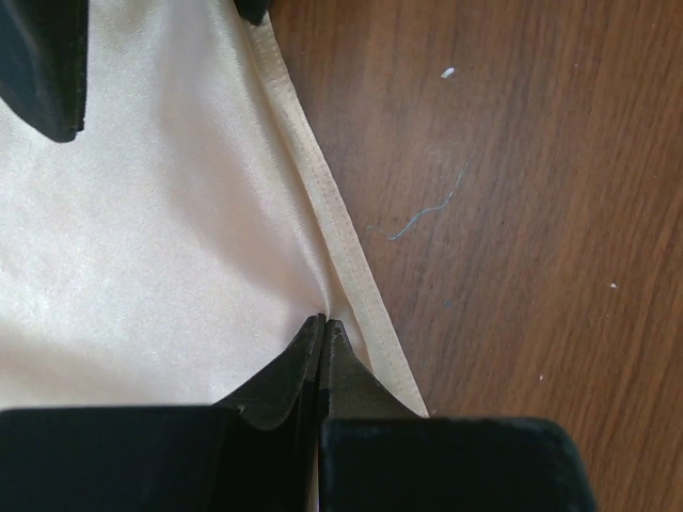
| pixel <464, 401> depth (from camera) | 177 mm |
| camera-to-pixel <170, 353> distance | 157 mm |
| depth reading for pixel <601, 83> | 164 mm |
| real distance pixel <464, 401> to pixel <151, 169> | 156 mm |
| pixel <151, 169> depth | 151 mm |
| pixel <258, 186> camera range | 148 mm |
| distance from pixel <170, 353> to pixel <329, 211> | 81 mm |
